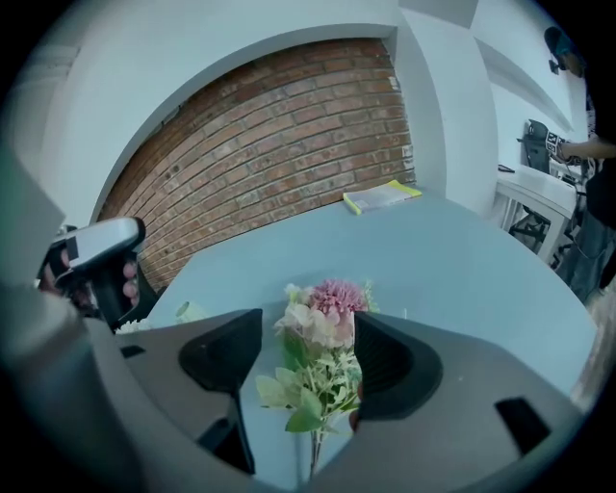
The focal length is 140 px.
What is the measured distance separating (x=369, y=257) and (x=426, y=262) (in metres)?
0.12

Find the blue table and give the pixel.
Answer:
(463, 251)

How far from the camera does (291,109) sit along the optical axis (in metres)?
0.44

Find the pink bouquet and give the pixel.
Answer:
(325, 311)

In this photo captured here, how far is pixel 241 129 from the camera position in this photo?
0.47 metres

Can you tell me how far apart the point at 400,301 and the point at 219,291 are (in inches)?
17.32

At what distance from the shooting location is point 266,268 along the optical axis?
397mm

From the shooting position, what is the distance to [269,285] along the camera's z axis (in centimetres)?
33.3

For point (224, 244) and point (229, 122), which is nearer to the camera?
point (229, 122)

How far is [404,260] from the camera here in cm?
25.9

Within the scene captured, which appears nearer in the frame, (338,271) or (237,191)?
(338,271)

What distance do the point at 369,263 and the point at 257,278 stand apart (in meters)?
0.28

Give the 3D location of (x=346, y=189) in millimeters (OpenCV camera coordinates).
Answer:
(180, -231, 609)

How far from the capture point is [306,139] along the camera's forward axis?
0.50 m

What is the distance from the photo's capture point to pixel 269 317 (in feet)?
0.84

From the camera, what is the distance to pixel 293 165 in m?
0.56

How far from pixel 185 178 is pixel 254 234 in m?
0.45

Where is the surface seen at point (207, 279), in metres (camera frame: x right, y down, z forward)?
(-0.352, 0.136, 0.452)

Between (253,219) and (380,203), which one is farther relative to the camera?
(253,219)
